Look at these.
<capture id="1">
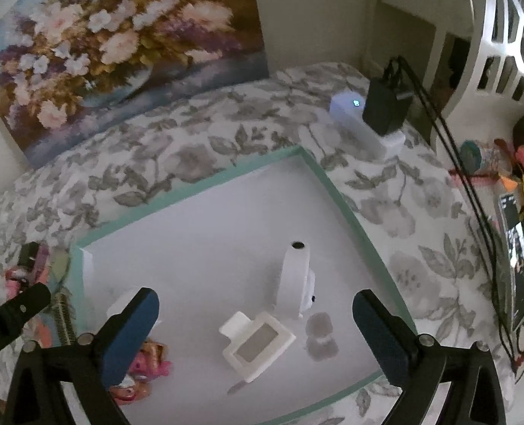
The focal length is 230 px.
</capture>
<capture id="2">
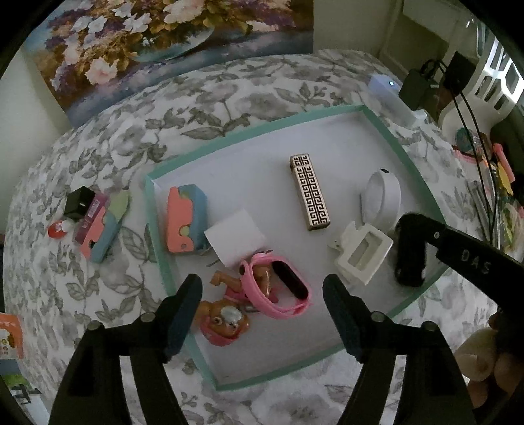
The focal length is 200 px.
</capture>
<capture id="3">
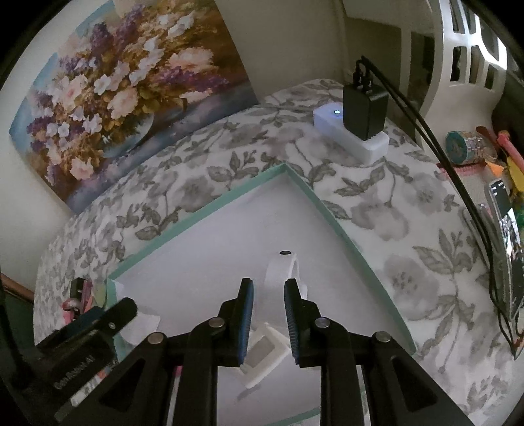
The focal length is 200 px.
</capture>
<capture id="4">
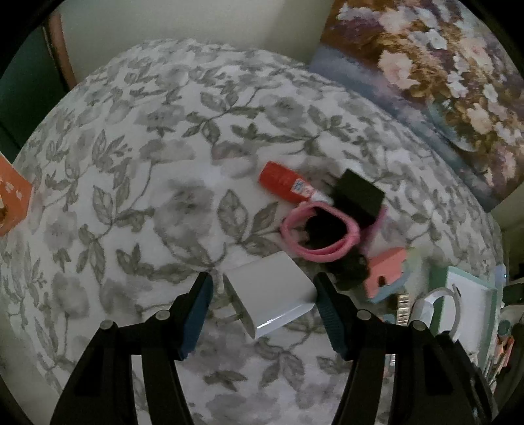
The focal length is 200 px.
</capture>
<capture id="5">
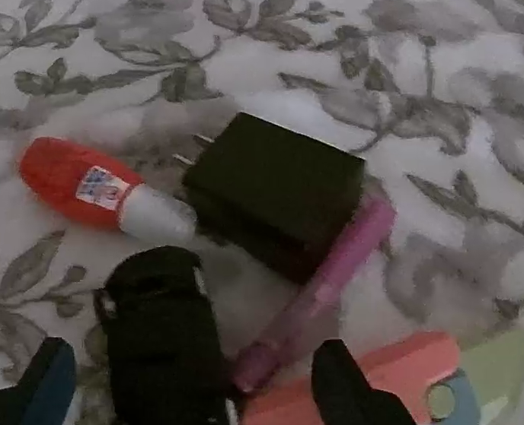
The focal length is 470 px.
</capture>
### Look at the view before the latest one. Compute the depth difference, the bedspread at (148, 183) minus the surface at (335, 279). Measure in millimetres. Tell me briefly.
The bedspread at (148, 183) is farther by 32 mm.

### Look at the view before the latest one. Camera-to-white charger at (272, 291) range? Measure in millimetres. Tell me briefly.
107 mm or so.

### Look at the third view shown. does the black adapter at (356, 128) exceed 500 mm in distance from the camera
no

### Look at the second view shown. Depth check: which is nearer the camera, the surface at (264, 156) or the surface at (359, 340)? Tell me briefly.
It's the surface at (359, 340).

